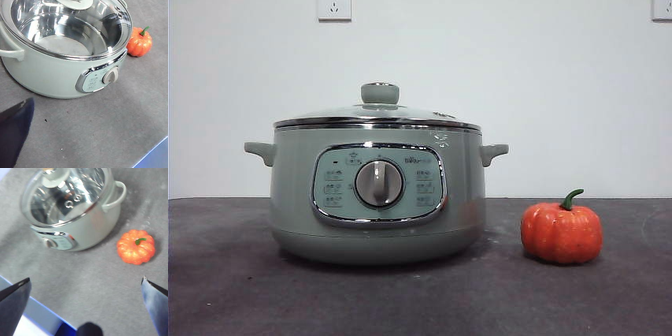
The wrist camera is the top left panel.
With respect to the TCP, which is closer, the pumpkin at (139, 42) or the pot at (46, 66)? -> The pot
